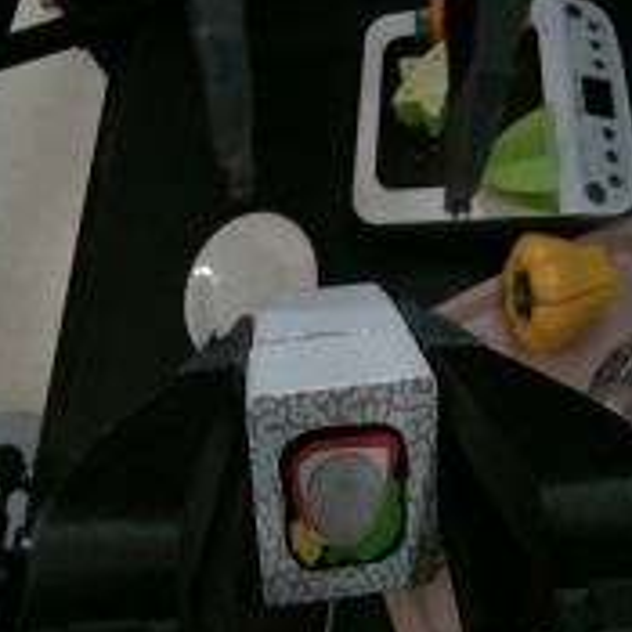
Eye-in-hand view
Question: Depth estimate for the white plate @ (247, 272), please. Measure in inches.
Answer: 16.9

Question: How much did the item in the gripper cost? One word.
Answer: Unknown

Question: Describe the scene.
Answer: A gripper holds a white box-like object with a crackle pattern and a colorful emblem on its end, above a dark surface. Nearby are a pale round dish, a yellow pepper on a pinkish surface, and a white-framed device with buttons. Green pieces, one of them star-shaped, lie on the device's dark area.

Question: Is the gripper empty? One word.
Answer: No

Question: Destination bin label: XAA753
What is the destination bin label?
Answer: It's XAA753.

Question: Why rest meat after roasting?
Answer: Resting lets the juices settle so the meat stays moist when sliced.

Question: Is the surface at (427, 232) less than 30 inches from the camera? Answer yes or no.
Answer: yes

